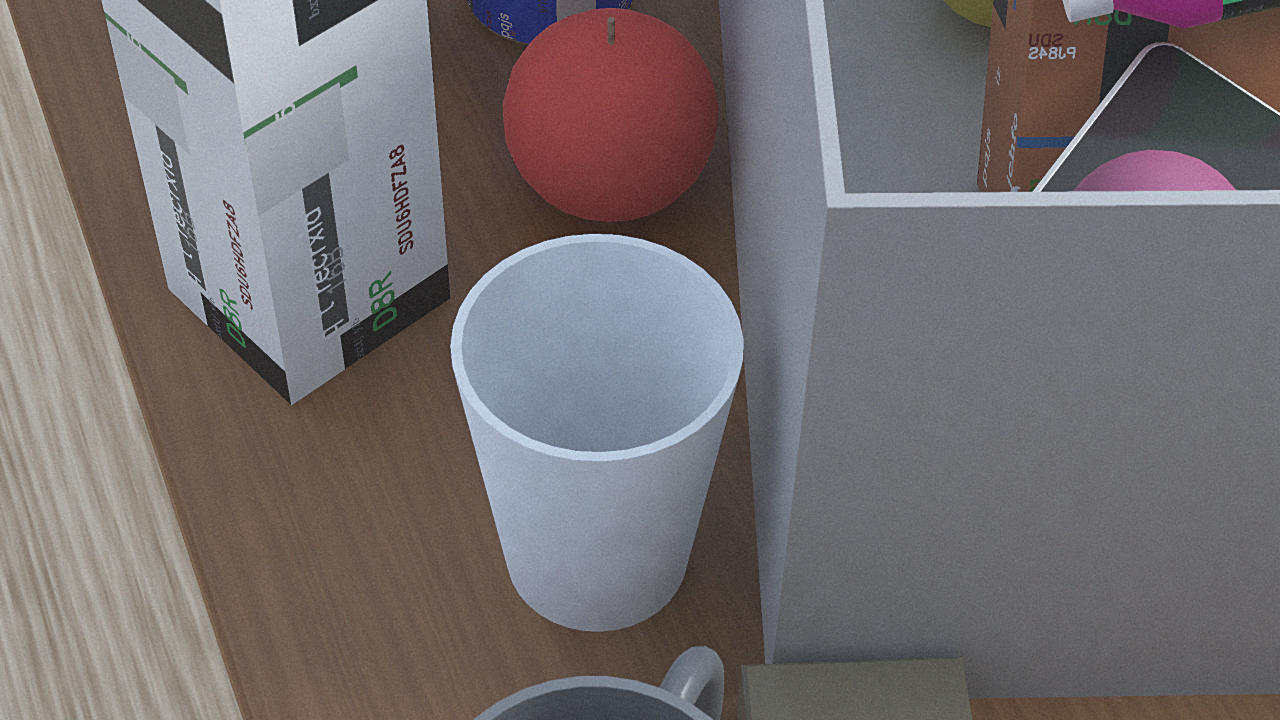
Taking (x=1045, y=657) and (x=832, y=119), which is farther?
(x=1045, y=657)

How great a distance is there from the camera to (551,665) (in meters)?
0.674

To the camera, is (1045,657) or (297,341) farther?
(297,341)

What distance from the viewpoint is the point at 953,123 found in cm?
81.8

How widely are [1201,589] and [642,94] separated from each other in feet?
0.817

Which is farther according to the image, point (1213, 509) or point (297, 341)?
point (297, 341)

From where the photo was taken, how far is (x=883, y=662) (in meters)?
0.642

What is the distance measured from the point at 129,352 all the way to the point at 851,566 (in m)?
0.277

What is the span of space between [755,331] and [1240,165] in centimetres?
16.0

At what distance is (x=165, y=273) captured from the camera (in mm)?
758

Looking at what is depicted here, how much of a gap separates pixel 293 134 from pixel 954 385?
22.0 cm

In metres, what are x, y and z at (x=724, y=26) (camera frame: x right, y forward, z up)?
(0.032, 0.833, 0.126)

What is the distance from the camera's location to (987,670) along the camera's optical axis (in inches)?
25.83

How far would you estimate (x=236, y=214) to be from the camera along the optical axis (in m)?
0.674

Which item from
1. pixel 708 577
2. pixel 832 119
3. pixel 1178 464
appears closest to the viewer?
pixel 832 119

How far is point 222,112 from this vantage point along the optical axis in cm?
63.7

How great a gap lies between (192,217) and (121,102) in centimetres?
13.7

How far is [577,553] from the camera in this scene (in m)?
0.638

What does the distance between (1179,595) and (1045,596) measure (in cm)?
3.8

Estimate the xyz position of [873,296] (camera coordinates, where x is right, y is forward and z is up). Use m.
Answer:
(0.055, 0.520, 0.015)

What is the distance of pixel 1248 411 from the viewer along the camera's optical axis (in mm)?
559

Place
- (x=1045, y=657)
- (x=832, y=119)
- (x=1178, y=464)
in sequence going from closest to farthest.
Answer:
(x=832, y=119) → (x=1178, y=464) → (x=1045, y=657)

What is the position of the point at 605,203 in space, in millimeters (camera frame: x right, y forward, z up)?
(-12, 754, 54)
